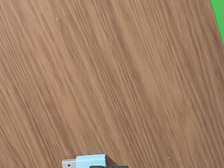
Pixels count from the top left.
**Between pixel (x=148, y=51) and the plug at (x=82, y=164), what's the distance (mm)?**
~108 millimeters.

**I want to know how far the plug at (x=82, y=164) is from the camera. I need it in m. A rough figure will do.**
~0.25 meters.

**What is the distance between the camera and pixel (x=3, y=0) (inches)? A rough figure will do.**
~9 inches.

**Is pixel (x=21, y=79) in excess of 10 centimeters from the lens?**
Yep.

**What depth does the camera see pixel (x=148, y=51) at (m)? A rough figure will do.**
~0.23 meters.

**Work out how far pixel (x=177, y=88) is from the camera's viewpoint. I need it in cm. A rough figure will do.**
~24 centimeters.

